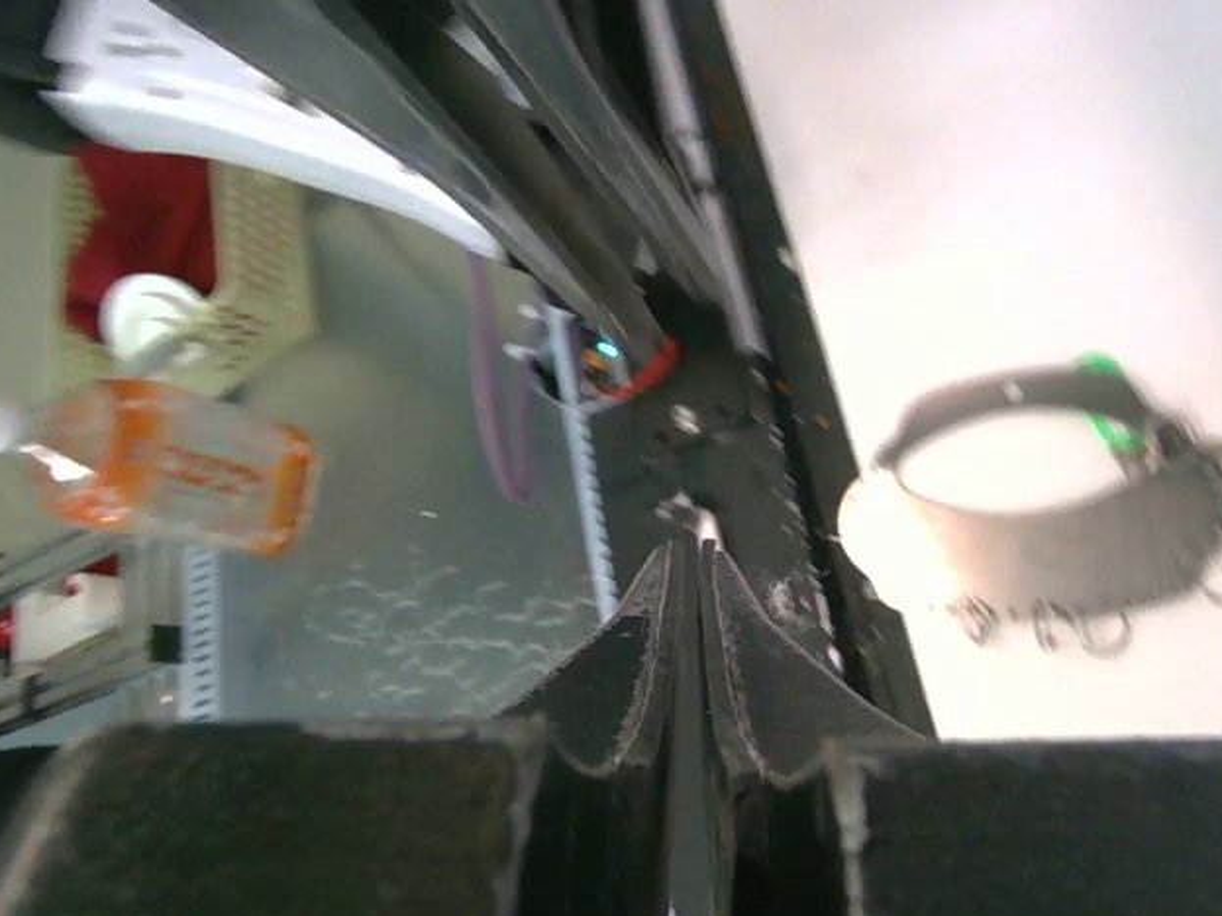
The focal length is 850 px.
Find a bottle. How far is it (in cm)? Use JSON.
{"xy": [167, 465], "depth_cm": 51.3}
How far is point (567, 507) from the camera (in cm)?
51.3
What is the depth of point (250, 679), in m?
0.60
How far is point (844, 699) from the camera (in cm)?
8.5
